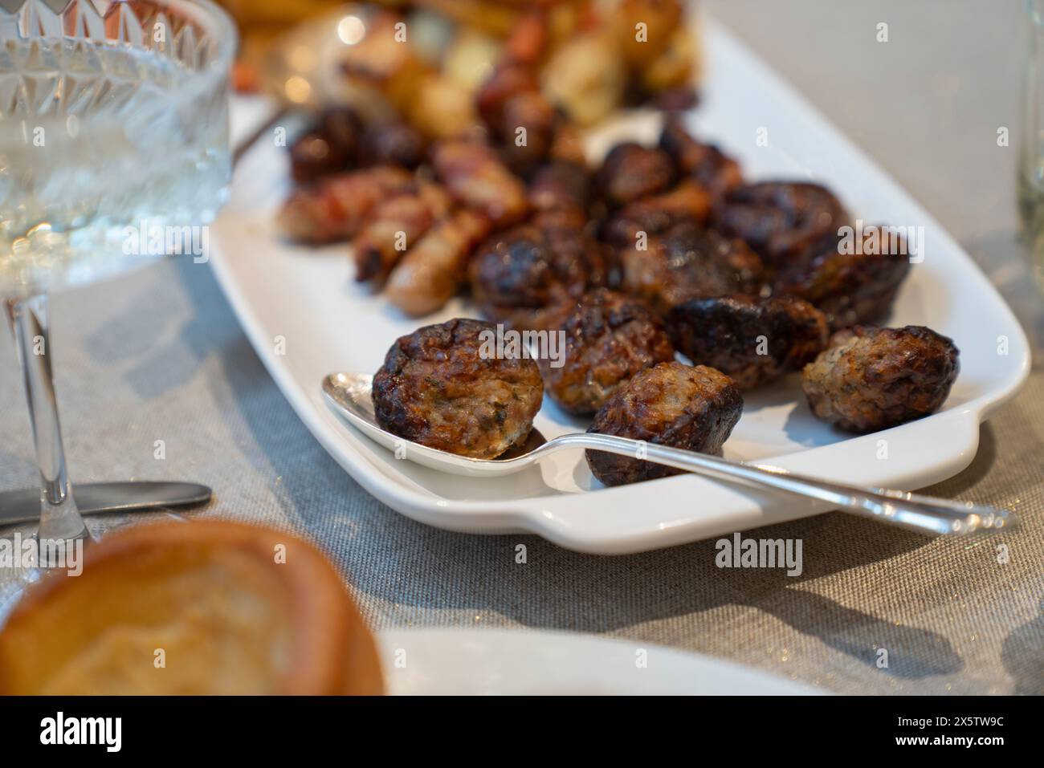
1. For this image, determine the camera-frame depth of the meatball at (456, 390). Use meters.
~0.45 m
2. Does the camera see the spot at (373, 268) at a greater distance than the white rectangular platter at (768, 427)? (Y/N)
Y
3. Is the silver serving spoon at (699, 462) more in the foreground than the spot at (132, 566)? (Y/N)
N
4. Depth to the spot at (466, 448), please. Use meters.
~0.45 m
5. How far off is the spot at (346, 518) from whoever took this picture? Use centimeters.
~47 cm
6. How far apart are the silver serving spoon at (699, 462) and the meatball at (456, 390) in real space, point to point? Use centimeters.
~8 cm
